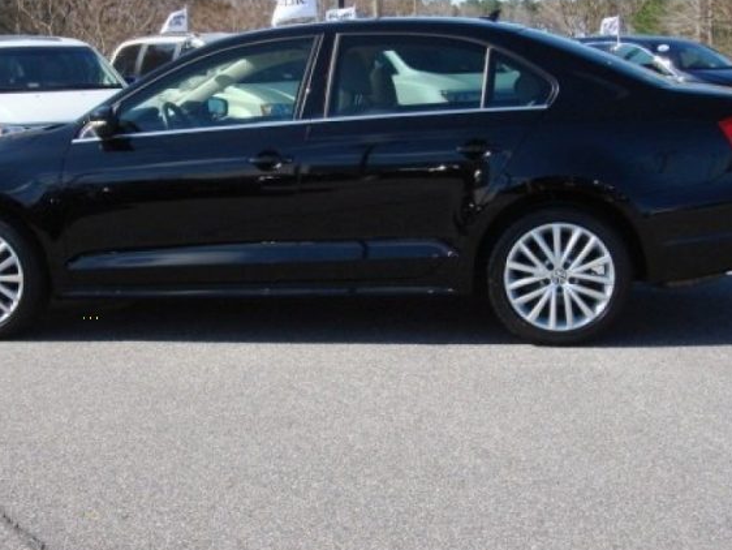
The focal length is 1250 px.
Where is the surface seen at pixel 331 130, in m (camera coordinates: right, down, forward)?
(-0.18, -0.76, 6.57)

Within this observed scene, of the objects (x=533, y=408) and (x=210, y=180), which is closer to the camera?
(x=533, y=408)

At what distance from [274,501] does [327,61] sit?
9.83ft

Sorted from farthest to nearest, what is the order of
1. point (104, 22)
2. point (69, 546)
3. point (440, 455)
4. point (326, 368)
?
point (104, 22) → point (326, 368) → point (440, 455) → point (69, 546)

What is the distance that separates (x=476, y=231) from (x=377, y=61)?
107 cm

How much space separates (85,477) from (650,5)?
160 feet

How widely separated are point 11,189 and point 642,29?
46.6 m

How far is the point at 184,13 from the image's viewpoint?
2499 cm

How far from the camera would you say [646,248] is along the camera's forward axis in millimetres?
6439

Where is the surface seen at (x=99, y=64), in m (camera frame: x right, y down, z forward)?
(-3.01, -2.38, 14.04)

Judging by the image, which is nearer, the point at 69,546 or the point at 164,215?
the point at 69,546

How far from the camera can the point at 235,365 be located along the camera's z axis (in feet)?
20.7

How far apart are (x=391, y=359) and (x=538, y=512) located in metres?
2.21

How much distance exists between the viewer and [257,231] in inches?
261

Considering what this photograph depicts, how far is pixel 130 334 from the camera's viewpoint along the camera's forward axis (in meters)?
7.09

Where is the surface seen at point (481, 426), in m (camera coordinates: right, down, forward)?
(0.48, 0.63, 5.21)

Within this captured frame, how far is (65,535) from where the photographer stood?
4144 millimetres

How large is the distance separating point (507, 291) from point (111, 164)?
87.6 inches

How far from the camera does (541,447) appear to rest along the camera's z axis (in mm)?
4929

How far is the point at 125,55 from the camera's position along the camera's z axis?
2192 cm

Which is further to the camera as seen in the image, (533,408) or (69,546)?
(533,408)

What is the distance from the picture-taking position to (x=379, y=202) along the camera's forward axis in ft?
21.4

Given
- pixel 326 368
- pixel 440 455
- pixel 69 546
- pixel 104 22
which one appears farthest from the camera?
pixel 104 22
